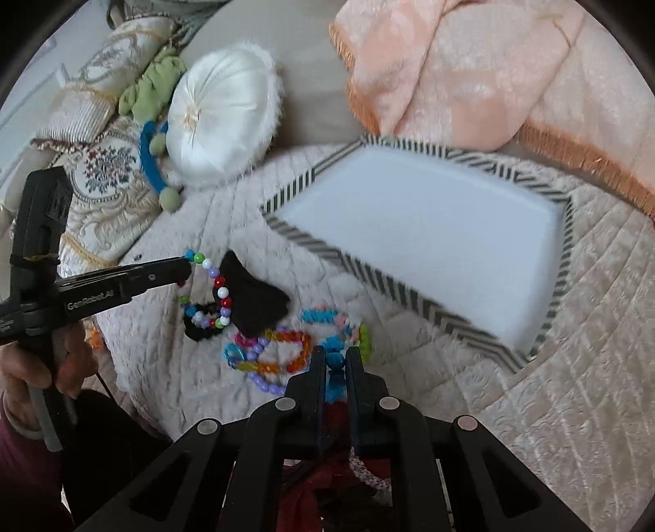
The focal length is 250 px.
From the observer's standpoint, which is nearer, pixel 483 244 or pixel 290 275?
pixel 483 244

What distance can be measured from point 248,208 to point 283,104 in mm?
306

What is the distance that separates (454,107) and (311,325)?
0.402m

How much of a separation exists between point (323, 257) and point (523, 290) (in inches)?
8.10

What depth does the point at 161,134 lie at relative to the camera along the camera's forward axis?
0.505 m

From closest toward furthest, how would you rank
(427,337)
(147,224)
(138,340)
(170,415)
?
(427,337) → (170,415) → (138,340) → (147,224)

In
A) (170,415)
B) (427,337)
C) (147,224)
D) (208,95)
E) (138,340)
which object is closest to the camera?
(427,337)

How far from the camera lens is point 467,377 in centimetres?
16.1

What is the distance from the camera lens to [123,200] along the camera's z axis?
47.6cm

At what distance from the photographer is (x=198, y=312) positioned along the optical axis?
0.244 meters

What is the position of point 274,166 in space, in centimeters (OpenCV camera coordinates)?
(-11.7, -26.3, 48.0)

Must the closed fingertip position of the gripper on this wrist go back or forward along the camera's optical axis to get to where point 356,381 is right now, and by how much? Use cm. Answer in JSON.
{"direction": "back", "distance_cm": 3.9}

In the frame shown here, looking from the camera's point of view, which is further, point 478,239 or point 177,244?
point 177,244

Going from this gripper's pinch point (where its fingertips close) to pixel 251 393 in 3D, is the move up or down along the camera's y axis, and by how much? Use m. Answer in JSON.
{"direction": "down", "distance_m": 0.054}

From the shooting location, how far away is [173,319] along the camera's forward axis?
287 millimetres

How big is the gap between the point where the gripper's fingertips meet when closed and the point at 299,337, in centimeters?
8.4

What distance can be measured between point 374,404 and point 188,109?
0.685 m

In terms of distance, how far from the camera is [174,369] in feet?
0.795

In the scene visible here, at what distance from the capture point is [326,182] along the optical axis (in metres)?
0.363

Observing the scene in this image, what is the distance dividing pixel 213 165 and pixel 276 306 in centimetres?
42.8

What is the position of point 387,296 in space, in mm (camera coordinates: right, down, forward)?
(51, 5, 220)

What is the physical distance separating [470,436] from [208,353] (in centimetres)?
24.8

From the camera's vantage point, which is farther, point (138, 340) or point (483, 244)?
point (138, 340)

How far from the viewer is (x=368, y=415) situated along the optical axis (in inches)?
2.87

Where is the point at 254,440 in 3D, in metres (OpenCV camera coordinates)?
(-0.021, 0.041, 0.058)

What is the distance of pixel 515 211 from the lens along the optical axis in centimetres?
23.0

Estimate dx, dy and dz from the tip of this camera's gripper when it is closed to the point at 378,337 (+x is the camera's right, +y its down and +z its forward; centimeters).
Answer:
(3.9, 0.2, 7.4)
